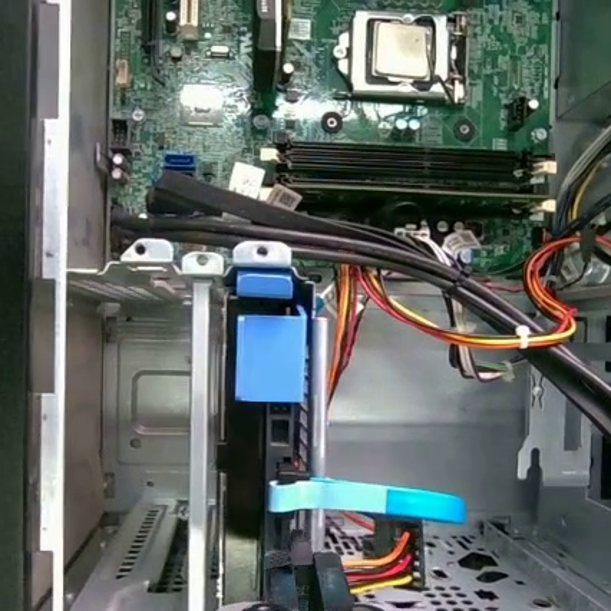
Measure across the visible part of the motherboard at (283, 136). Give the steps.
Physical size ≈ 24.2 cm
Opposite edges: (111, 136), (548, 136)
Size in the image = 548 - 111 = 437 px
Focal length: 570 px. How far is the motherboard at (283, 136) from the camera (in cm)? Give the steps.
Depth = focal length × physical size / size in the image = 570 × 24.2 / 437 = 31.6 cm
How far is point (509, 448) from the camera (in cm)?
33.8
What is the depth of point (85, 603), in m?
0.193
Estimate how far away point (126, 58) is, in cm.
30.4
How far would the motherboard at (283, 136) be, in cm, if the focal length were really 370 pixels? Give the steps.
Depth = focal length × physical size / size in the image = 370 × 24.2 / 437 = 20.5 cm
